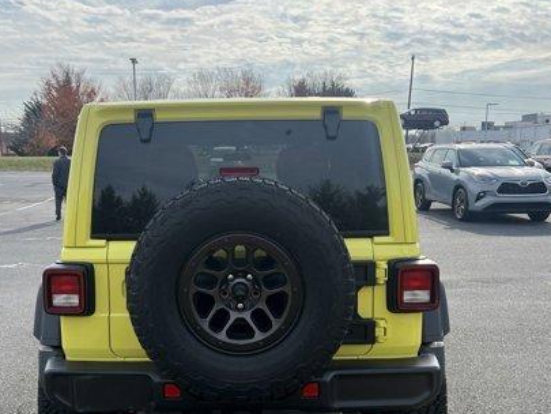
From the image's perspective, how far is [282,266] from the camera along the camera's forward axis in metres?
2.64

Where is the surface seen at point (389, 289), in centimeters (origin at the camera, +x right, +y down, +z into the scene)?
(52, 38, 296)

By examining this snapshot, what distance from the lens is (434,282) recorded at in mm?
2973

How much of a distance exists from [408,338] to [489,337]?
3365mm

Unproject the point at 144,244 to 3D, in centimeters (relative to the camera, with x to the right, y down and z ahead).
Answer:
(-53, 15, 260)

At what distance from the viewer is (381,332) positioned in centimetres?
299

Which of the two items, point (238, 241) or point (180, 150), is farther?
point (180, 150)

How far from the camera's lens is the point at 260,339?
2653mm

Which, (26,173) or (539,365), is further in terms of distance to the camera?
(26,173)

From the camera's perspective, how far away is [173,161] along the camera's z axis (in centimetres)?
311

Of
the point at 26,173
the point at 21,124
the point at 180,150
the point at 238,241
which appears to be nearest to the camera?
the point at 238,241

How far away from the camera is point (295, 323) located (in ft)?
8.71

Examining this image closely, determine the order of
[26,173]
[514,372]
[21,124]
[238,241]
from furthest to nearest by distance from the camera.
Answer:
[21,124] > [26,173] > [514,372] > [238,241]

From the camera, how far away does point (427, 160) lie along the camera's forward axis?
17307 millimetres

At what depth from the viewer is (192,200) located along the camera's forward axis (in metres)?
2.62

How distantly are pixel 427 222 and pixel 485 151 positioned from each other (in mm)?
2226

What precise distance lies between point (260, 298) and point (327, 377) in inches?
19.7

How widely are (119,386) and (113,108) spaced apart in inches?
51.3

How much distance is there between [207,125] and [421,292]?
4.17 feet

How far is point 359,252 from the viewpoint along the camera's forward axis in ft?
9.75

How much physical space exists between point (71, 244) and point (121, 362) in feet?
1.96

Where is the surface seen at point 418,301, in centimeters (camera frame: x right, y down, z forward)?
(65, 43, 297)
